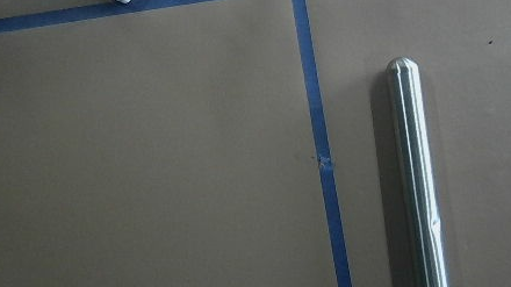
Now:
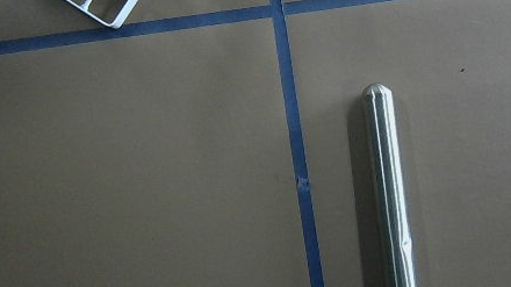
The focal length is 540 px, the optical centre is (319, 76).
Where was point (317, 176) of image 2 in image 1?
[340, 154]
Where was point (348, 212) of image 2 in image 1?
[373, 191]
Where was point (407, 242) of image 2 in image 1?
[435, 221]
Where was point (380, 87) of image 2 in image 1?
[405, 61]
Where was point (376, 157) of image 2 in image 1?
[402, 134]
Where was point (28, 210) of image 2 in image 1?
[38, 195]
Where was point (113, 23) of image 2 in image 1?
out of view
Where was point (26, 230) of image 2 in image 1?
[37, 216]
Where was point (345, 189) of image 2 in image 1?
[369, 168]
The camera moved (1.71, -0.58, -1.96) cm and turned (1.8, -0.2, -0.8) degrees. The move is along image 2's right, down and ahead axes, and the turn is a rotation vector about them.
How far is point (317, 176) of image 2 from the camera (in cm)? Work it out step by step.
Same point in image 1: (340, 154)
Lens distortion: small
With the camera's turn undone = (340, 154) rotated by (-1.8, 0.2, 0.8) degrees = (341, 172)
Disparity in x = 341 - 317 = 24 px
Pixels from centre = 341 - 319 = 22 px
Depth = (focal length * move right - pixels from centre * move ahead) / disparity = (540 * 1.71 - 22 * (-1.96)) / 24 = (923.4 - (-43.12)) / 24 = 966.52 / 24 = 40.3 cm
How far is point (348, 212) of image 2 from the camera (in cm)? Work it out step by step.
Same point in image 1: (373, 191)
Lens distortion: small
With the camera's turn undone = (373, 191) rotated by (-1.8, 0.2, 0.8) degrees = (374, 210)
Disparity in x = 374 - 348 = 26 px
Pixels from centre = 374 - 319 = 55 px
Depth = (focal length * move right - pixels from centre * move ahead) / disparity = (540 * 1.71 - 55 * (-1.96)) / 26 = (923.4 - (-107.8)) / 26 = 1031.2 / 26 = 39.7 cm
